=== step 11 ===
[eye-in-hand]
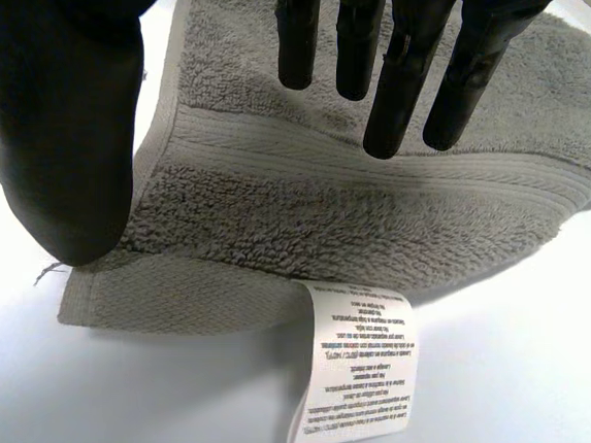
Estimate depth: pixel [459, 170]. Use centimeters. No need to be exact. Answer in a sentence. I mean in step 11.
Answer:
That's 20 cm.
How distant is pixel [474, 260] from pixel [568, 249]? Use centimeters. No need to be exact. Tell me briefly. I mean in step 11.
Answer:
Around 7 cm.
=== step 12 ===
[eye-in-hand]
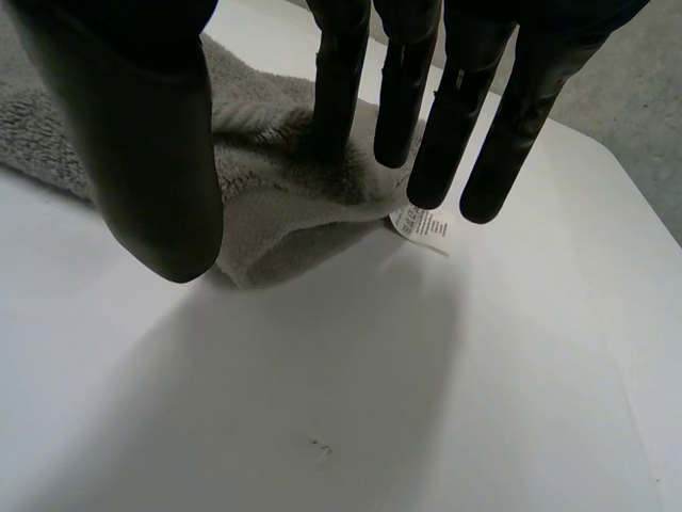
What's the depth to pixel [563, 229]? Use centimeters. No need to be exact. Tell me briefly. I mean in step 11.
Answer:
Close to 22 cm.
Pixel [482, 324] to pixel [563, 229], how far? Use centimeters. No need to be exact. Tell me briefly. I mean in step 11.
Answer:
approx 9 cm
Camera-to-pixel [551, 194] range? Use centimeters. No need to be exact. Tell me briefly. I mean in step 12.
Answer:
About 35 cm from the camera.
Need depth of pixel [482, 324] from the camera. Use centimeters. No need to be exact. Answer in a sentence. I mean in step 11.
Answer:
It's roughly 17 cm from the lens.
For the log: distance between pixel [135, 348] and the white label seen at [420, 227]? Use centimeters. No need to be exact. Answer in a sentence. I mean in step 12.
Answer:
My estimate is 16 cm.
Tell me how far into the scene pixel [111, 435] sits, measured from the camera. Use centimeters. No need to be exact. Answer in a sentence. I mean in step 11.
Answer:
I'd estimate 12 cm.
